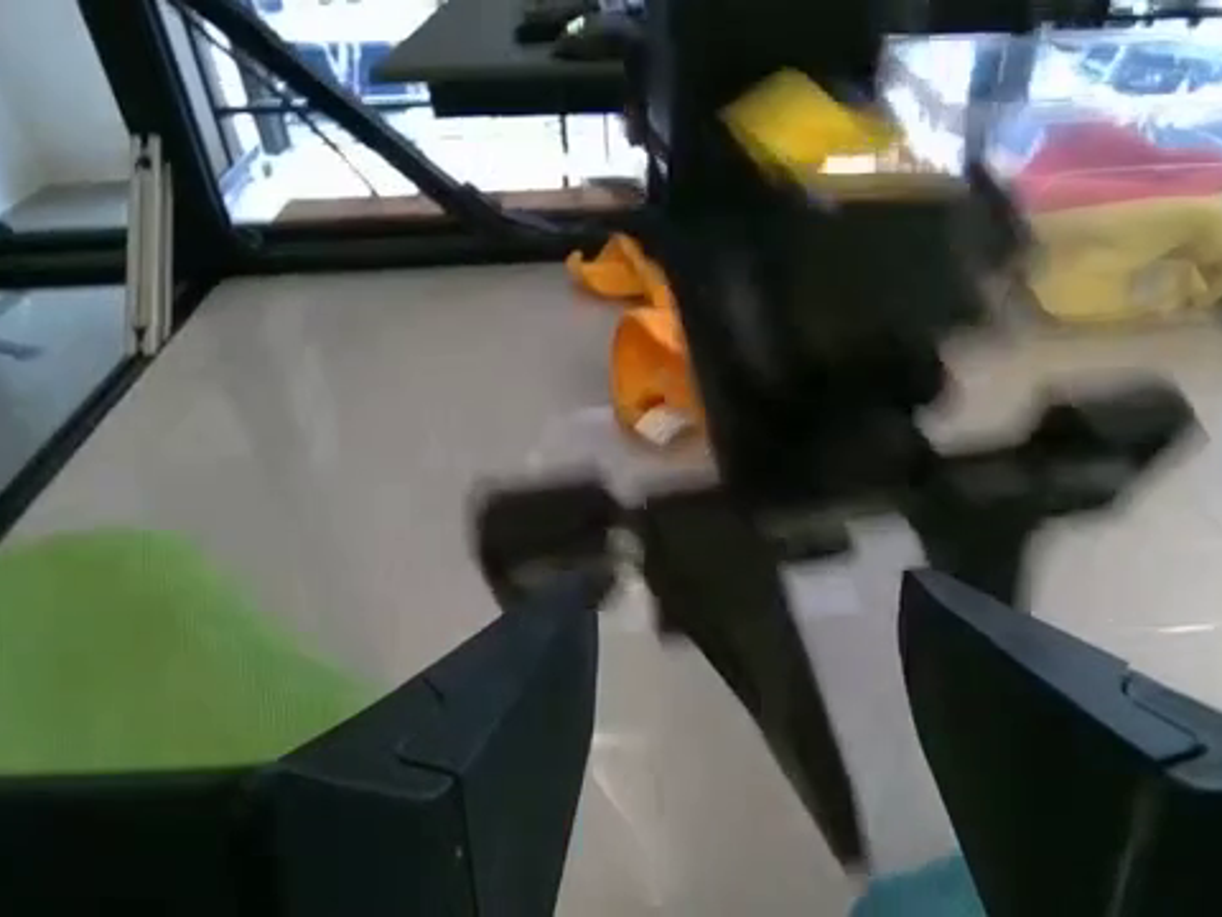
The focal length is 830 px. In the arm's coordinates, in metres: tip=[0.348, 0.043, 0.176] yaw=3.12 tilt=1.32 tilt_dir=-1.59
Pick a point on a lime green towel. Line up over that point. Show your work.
Lime green towel: pixel (90, 661)
Where the gripper would land: below the image
Error right in the image: about -0.215 m
Error up in the image: about 0.113 m
Image right, in the arm's axes = (cos(yaw), sin(yaw)) = (cos(3.12), sin(3.12)) = (-1.000, 0.022)
Image up, in the arm's axes = (-sin(yaw), cos(yaw)) = (-0.022, -1.000)
Move = error right * image right + error up * image up = -0.215 * (-1.000, 0.022) + 0.113 * (-0.022, -1.000) = (0.213, -0.118) m
Target = tip + move = (0.348, 0.043) + (0.213, -0.118) = (0.561, -0.075) m
Distance to move = sqrt(0.213^2 + (-0.118)^2) = 0.244 m
Lined up before moving (within 0.02 m)? 0.244 >= 0.02, so no
